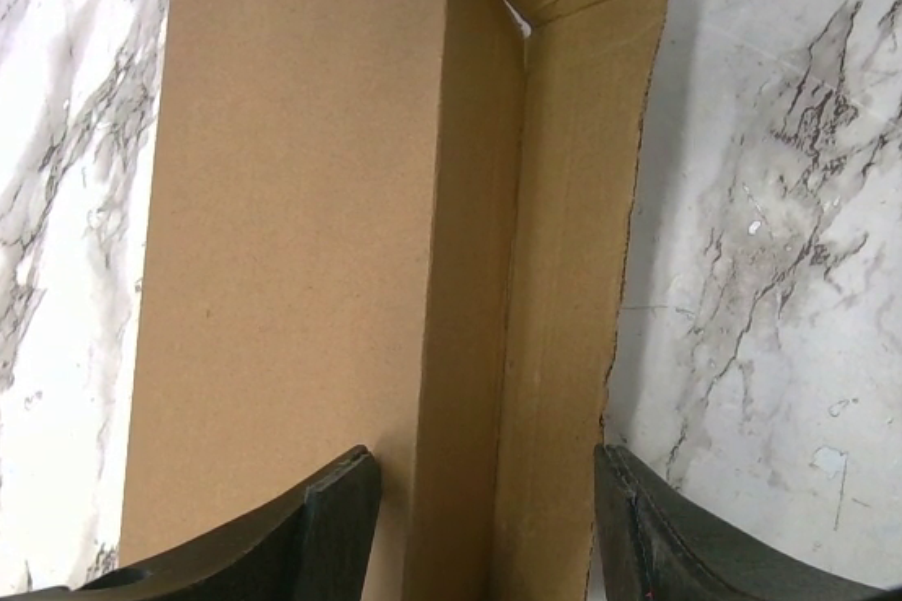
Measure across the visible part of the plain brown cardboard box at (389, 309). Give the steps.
Actual size: about 12.9 cm
Endpoints: (144, 285), (614, 332)
Size in pixels = sqrt((614 - 144)^2 + (332 - 285)^2) = 472 px
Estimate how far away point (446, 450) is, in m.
0.157
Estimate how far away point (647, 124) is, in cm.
18.3
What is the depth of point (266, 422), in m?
0.160
